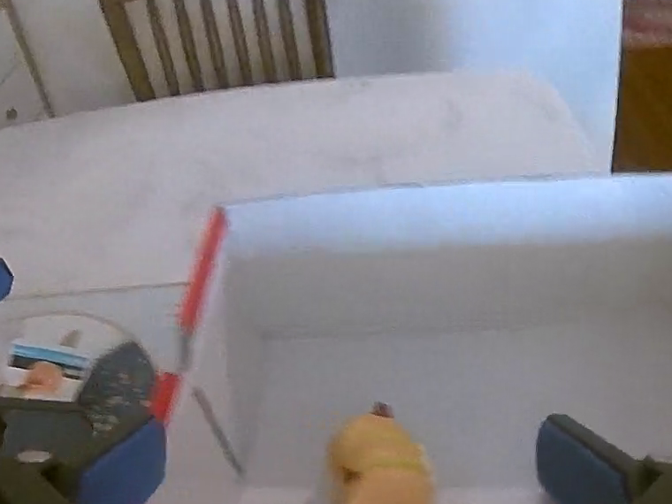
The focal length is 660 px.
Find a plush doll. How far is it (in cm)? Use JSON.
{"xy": [379, 473], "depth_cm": 28.2}
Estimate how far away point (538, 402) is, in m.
0.350
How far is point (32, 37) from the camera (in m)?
1.281
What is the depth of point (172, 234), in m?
0.513
